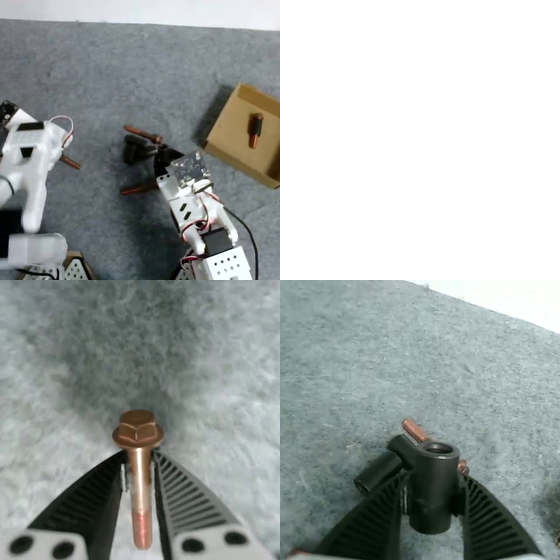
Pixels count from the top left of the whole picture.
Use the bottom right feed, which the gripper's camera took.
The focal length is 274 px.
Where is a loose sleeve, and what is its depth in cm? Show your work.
Position in the image: (376, 472)
Edges: (356, 487), (398, 456)
Size in pixels = sqrt((398 - 356)^2 + (487 - 456)^2) = 52 px
Real size ≈ 3.7 cm
Depth = focal length * real size / size in pixels = 274 * 3.7 / 52 = 19.5 cm
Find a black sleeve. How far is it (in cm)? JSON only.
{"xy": [428, 463], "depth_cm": 11.3}
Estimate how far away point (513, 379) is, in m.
0.317
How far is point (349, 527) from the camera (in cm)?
8.6
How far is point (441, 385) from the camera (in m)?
0.291
